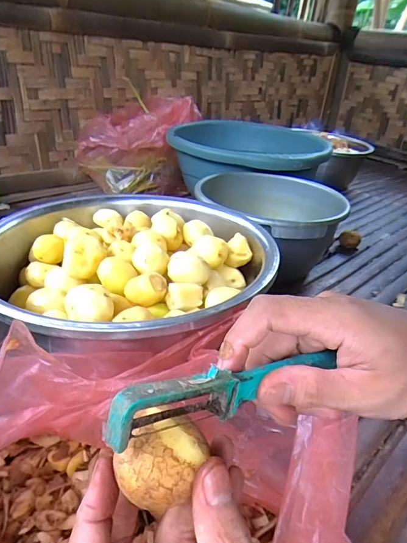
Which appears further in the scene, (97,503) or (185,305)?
(185,305)

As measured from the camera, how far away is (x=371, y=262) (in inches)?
27.22

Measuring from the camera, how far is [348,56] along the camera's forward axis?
142.1cm

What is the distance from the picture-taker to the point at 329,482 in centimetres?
22.7

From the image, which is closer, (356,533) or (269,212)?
(356,533)

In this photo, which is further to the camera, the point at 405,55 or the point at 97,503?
the point at 405,55

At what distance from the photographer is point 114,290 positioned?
1.212 feet

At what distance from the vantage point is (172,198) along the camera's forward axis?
53.8 cm

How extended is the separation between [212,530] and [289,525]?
0.10 m

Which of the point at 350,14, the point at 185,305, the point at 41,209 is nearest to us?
the point at 185,305

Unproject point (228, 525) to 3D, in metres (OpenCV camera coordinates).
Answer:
(0.009, 0.095, 0.144)

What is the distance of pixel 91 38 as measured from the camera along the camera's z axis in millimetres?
812

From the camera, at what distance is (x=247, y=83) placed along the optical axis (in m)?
1.19

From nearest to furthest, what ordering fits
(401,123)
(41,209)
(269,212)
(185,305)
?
(185,305), (41,209), (269,212), (401,123)

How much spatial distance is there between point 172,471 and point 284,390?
0.07 metres

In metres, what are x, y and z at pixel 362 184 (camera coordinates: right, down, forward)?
(0.473, -0.260, 1.137)

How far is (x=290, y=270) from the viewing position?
0.58 m

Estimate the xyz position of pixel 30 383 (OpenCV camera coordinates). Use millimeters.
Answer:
(-108, 70, 239)

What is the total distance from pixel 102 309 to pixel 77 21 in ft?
2.38

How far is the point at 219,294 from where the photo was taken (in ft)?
1.16

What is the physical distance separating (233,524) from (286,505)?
93mm

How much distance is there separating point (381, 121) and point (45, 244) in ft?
4.66

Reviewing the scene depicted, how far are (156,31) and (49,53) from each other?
0.29m
